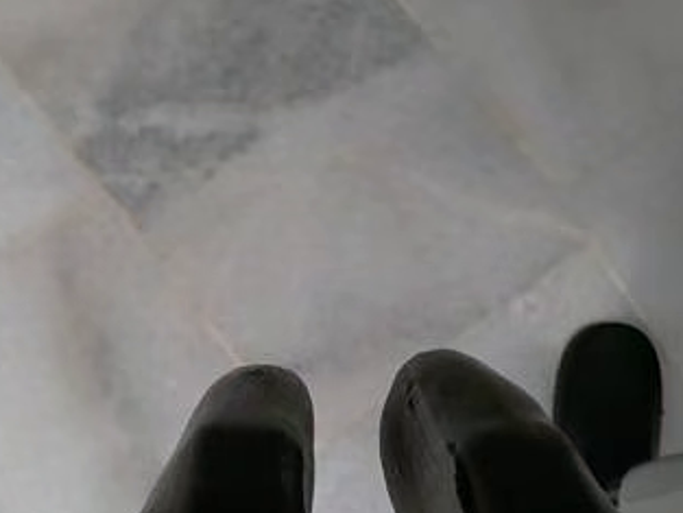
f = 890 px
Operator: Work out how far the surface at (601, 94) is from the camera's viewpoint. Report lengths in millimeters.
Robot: about 661 millimeters
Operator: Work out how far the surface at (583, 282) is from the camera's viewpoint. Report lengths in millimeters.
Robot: about 659 millimeters
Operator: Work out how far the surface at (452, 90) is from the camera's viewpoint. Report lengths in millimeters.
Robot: about 670 millimeters
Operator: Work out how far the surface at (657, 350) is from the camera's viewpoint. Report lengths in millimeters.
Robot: about 654 millimeters
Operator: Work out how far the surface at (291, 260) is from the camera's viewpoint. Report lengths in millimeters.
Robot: about 679 millimeters
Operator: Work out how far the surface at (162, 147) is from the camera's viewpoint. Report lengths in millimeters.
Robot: about 690 millimeters
